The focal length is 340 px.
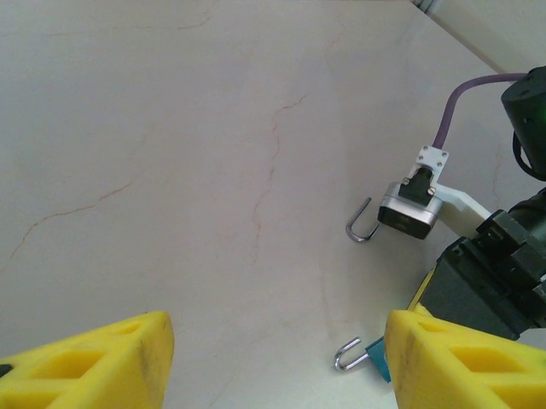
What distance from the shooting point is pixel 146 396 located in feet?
0.253

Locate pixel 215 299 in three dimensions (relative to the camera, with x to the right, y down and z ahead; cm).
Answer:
(-4.0, 6.5, 22.9)

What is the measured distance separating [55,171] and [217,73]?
199 millimetres

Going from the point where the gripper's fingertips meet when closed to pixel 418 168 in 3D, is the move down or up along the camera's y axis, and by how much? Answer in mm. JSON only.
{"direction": "up", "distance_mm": 62}

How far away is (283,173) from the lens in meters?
0.312

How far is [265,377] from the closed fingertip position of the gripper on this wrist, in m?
0.138

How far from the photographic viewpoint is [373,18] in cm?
57.6

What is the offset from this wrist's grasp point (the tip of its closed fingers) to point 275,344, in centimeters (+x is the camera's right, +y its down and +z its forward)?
(0.0, 5.9, 12.9)

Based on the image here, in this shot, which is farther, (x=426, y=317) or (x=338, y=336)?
(x=338, y=336)

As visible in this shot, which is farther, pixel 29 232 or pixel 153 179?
pixel 153 179

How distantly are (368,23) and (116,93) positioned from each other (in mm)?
436

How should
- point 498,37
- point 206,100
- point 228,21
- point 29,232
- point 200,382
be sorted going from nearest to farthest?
point 200,382
point 29,232
point 206,100
point 228,21
point 498,37

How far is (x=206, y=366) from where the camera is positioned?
0.204 metres

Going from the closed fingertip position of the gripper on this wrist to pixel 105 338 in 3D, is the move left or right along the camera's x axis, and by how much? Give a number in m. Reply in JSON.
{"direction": "left", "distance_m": 0.039}

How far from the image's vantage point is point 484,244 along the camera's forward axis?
212 mm

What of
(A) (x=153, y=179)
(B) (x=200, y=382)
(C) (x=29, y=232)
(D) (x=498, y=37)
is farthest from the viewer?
(D) (x=498, y=37)

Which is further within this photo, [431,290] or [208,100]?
[208,100]

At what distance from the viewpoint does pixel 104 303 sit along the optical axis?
0.689 ft

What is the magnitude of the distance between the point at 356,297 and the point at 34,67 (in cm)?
35.3

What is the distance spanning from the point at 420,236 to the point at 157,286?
7.68 inches

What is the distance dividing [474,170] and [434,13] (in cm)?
48.4

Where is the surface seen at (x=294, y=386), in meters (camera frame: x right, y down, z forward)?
(0.013, 0.115, 0.211)

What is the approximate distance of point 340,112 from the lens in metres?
0.392

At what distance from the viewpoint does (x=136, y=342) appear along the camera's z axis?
0.073 m

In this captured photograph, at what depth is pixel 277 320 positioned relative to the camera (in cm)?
23.2

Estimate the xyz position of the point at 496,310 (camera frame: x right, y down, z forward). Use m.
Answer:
(0.134, 0.064, 0.199)

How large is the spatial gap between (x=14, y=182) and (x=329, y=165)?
0.860 ft
